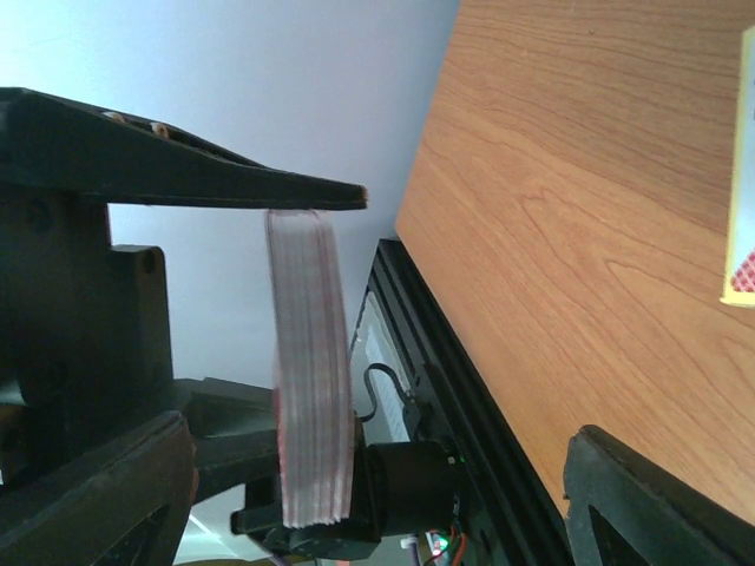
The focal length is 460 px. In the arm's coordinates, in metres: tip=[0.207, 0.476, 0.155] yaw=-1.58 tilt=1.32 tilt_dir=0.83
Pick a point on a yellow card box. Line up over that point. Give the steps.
Yellow card box: pixel (737, 223)
Going straight down, the gripper lands at: (383, 446)
Gap right in the picture ≈ -0.001 m
Gap up in the picture ≈ 0.066 m
Picture right, in the arm's axes = (cos(yaw), sin(yaw)) = (cos(-1.58), sin(-1.58)) = (-0.009, -1.000)
Picture up, in the arm's axes = (-sin(yaw), cos(yaw)) = (1.000, -0.009)
Move = gap right × picture right + gap up × picture up = -0.001 × (-0.009, -1.000) + 0.066 × (1.000, -0.009) = (0.066, 0.000) m
Target = tip + move = (0.207, 0.476) + (0.066, 0.000) = (0.273, 0.476) m
Length of the move = √(0.066² + 0.000²) = 0.066 m
Lined up already (within 0.02 m)? 0.066 ≥ 0.02, so no
